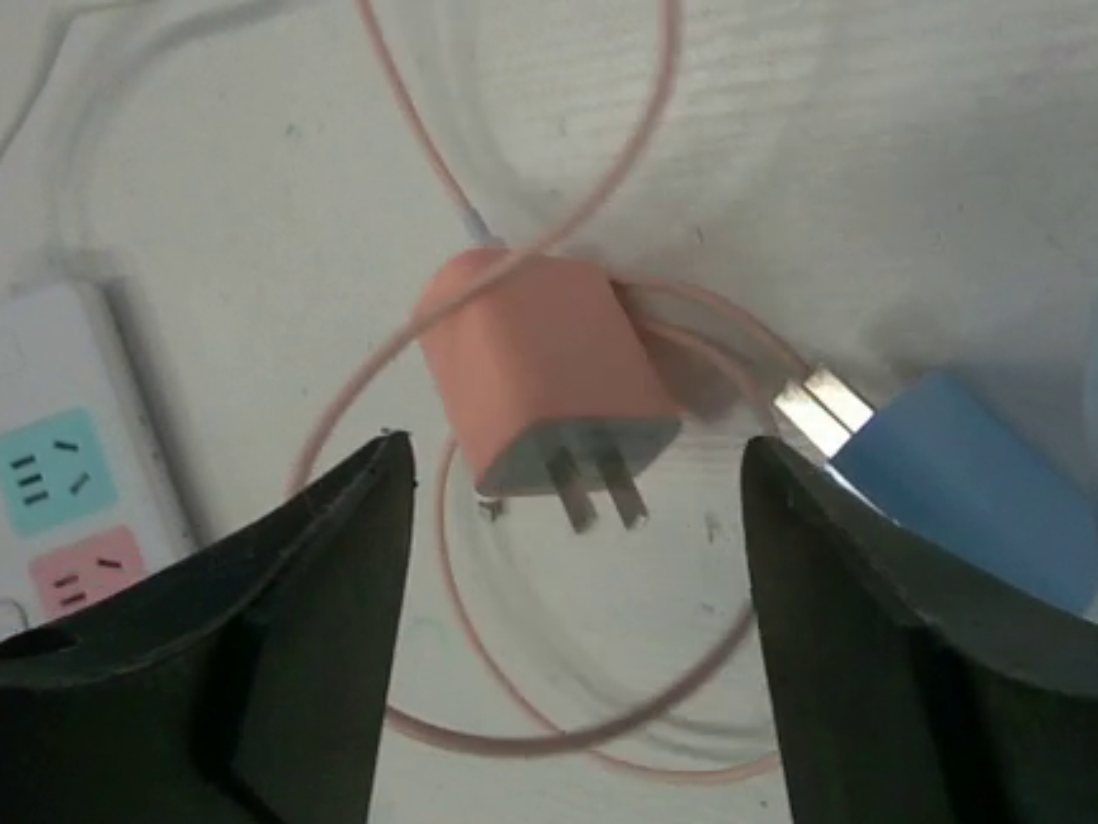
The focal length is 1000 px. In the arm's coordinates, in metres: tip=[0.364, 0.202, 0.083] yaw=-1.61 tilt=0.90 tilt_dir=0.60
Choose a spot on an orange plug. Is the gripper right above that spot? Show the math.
Orange plug: at (551, 389)
Where the gripper would land: (788, 374)
Gap right in the picture ~ -0.024 m
Gap up in the picture ~ 0.003 m
Picture right, in the arm's axes = (cos(yaw), sin(yaw)) = (cos(-1.61), sin(-1.61)) = (-0.039, -0.999)
Picture up, in the arm's axes = (-sin(yaw), cos(yaw)) = (0.999, -0.039)
Move = gap right * picture right + gap up * picture up = -0.024 * (-0.039, -0.999) + 0.003 * (0.999, -0.039) = (0.004, 0.024) m
Target = tip + move = (0.364, 0.202) + (0.004, 0.024) = (0.368, 0.226) m
Length of the move = sqrt(0.004**2 + 0.024**2) = 0.024 m
Lined up (within 0.02 m)? 0.024 >= 0.02, so no
